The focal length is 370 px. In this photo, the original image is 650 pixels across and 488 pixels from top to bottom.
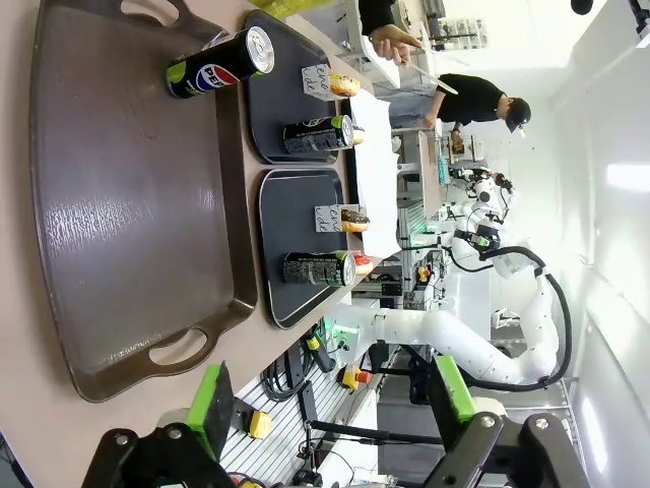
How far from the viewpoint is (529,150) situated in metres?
3.781

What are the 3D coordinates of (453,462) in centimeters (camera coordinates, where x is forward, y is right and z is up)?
(7.9, 3.0, -5.0)

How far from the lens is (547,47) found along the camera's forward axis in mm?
3165

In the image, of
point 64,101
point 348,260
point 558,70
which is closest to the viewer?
point 64,101

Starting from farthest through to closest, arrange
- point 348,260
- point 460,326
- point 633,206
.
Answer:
point 633,206 > point 460,326 > point 348,260

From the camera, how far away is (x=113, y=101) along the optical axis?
0.286m

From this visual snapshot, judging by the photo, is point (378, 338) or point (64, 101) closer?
point (64, 101)

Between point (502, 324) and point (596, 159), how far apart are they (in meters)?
2.091

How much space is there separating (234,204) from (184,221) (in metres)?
0.083

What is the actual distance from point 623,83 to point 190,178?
3098mm

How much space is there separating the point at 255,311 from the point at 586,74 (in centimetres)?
372.9

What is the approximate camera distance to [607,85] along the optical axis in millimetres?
2177

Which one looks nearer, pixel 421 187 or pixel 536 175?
pixel 421 187

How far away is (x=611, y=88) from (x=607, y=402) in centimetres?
253.5

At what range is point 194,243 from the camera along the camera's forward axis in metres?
0.408

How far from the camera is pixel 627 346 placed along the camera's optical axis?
202.3 centimetres

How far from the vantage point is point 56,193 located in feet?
0.793

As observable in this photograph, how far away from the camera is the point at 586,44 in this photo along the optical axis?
7.889ft

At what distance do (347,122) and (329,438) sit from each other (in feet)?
3.274

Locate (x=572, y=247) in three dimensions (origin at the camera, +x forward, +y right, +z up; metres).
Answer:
(3.301, 2.527, 0.162)

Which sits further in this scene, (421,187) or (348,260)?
(421,187)

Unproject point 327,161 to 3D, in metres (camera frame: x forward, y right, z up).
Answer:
(0.771, -0.011, 0.220)

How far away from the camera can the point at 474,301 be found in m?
3.124
